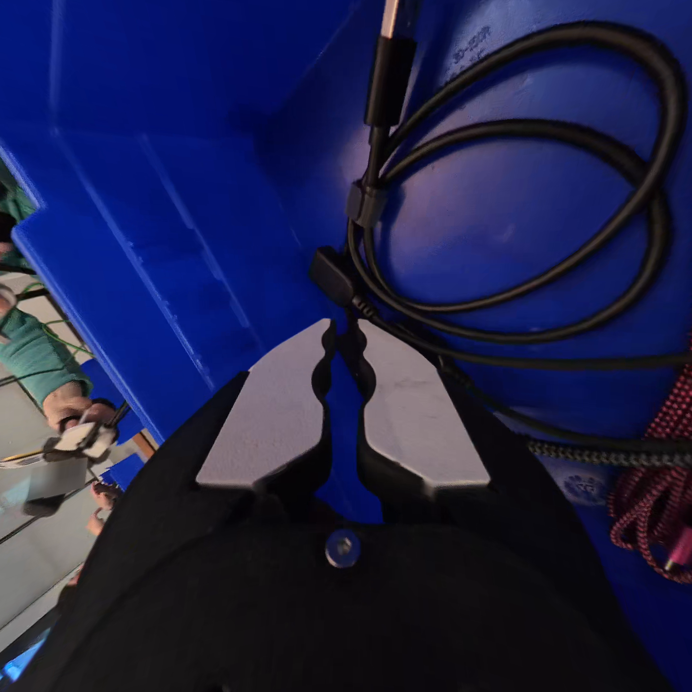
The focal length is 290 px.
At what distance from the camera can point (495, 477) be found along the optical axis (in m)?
0.064

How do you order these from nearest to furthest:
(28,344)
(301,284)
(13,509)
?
1. (301,284)
2. (28,344)
3. (13,509)

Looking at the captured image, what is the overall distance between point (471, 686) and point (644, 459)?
9.6cm

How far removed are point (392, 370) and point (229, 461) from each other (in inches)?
2.12

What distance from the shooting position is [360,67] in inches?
4.15

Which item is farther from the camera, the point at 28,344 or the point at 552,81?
the point at 28,344

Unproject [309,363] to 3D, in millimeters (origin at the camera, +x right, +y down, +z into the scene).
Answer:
(-12, 6, 97)

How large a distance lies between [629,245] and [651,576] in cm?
15.1

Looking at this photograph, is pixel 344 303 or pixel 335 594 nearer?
pixel 335 594

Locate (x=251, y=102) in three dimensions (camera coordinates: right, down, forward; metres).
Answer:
(-0.040, -0.102, 0.122)

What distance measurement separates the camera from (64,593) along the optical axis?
2.485m

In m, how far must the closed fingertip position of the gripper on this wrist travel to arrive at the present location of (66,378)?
0.486

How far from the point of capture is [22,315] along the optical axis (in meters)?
0.531

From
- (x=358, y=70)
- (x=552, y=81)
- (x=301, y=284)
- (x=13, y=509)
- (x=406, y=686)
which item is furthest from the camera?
(x=13, y=509)

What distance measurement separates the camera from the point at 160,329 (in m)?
0.105

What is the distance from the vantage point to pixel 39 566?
312.5 cm

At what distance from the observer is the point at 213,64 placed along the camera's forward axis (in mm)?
100

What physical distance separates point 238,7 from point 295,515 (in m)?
0.160

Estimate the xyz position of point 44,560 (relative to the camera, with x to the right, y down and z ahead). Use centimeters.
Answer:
(-328.1, 233.7, 315.6)

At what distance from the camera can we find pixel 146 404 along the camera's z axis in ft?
0.319

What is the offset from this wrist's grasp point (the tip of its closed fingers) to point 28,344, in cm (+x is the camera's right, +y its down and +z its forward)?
(-44.2, 0.9, 26.2)

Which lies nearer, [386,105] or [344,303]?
[386,105]

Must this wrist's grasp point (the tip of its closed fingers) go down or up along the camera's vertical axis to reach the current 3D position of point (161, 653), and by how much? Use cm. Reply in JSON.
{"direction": "down", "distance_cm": 5.1}

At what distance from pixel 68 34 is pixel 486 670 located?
15.8 centimetres

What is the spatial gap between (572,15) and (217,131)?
5.04 inches

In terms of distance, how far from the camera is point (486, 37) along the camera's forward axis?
3.34 inches

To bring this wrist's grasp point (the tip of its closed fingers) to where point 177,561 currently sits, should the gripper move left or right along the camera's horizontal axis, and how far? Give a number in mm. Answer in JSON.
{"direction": "left", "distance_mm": 27}
